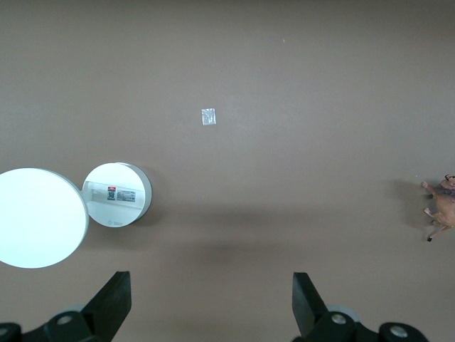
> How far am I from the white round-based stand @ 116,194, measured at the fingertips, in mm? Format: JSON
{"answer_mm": 386}
